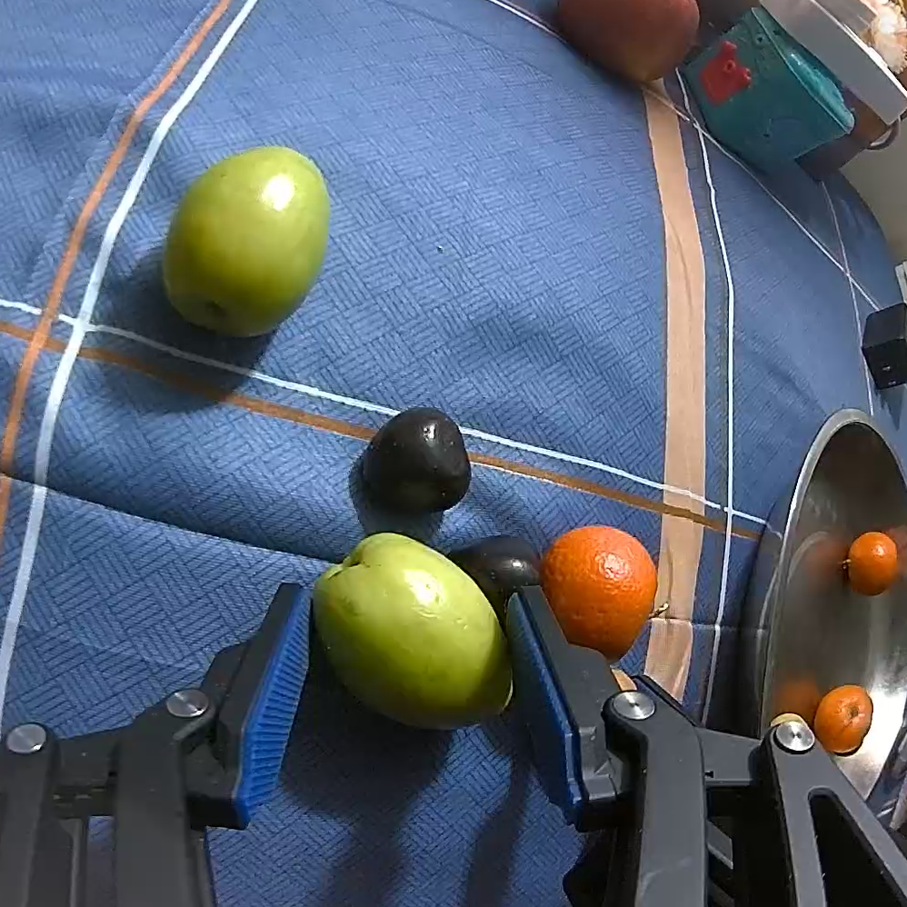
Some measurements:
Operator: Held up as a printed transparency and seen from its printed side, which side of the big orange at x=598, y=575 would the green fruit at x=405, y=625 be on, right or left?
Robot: left
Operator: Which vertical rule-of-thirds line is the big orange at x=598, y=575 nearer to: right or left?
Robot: right
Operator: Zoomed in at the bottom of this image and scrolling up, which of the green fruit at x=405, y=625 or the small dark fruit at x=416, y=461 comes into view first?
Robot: the green fruit
